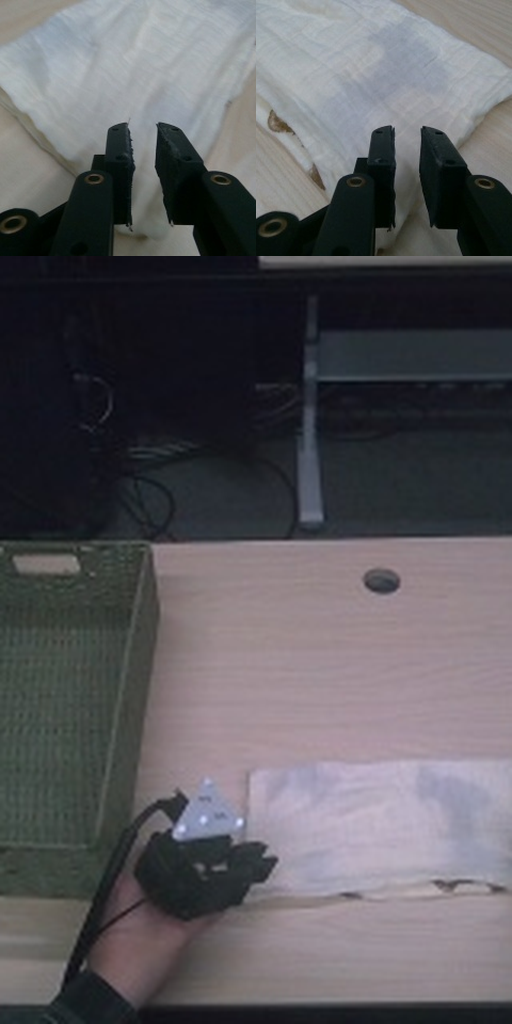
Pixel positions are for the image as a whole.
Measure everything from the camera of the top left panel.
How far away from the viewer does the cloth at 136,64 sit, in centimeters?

17.8 centimeters

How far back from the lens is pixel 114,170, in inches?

3.0 inches

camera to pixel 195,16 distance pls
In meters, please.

0.219 meters

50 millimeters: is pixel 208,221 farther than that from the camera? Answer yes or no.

yes

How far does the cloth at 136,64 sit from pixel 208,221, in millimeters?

136 millimeters

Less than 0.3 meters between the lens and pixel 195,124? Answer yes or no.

yes

